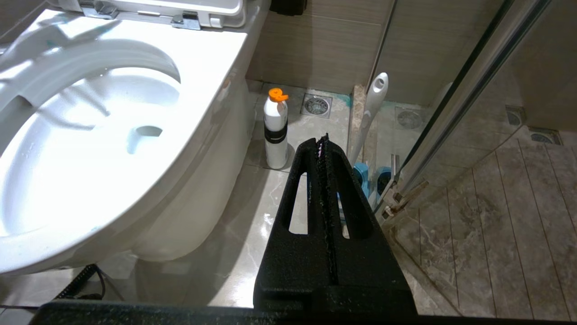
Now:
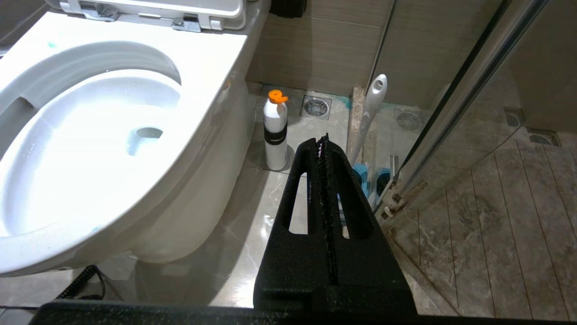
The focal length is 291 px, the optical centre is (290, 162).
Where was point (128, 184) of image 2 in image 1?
[127, 183]
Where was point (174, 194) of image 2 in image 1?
[173, 193]
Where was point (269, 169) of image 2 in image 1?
[270, 167]
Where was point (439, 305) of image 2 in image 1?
[439, 304]
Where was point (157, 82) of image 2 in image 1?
[156, 80]
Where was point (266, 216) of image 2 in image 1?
[266, 215]
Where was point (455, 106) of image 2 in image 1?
[457, 105]
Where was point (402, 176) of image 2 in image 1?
[403, 175]
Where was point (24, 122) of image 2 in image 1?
[23, 121]
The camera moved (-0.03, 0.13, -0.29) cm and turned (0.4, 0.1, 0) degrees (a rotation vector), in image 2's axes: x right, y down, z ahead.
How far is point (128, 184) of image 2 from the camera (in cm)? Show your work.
In image 1: (127, 183)
Lens distortion: small
Corrected for the turn = (127, 183) rotated by (-0.4, -0.1, 0) degrees = (126, 185)
Shift in x = 126 - 128 = -2 px, too small to triangulate
Estimated depth: about 35.8 cm
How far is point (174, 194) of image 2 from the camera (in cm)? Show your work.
In image 1: (173, 193)
Lens distortion: small
Corrected for the turn = (173, 193) rotated by (-0.4, -0.1, 0) degrees = (172, 195)
Shift in x = 172 - 174 = -2 px, too small to triangulate
Estimated depth: about 43.1 cm
